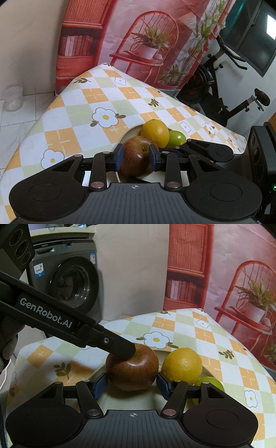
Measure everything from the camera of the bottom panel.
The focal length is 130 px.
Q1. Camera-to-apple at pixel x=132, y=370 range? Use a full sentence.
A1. The distance between the lens and the apple at pixel x=132, y=370 is 4.8 in.

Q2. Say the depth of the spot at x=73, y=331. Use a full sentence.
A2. Looking through the camera, the spot at x=73, y=331 is about 2.8 in away.

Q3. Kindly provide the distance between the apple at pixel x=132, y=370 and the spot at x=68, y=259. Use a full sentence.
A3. The distance of the apple at pixel x=132, y=370 from the spot at x=68, y=259 is about 35.0 in.

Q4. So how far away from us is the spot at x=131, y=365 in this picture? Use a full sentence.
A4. The distance between the lens and the spot at x=131, y=365 is 4.8 in.

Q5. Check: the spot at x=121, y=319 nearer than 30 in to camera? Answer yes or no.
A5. Yes.

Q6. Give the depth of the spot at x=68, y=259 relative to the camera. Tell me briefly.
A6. The depth of the spot at x=68, y=259 is 25.1 in.

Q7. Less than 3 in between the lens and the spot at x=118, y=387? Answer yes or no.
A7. No.

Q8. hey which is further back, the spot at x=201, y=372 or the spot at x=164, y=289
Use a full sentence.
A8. Of the spot at x=201, y=372 and the spot at x=164, y=289, the one farther from the camera is the spot at x=164, y=289.

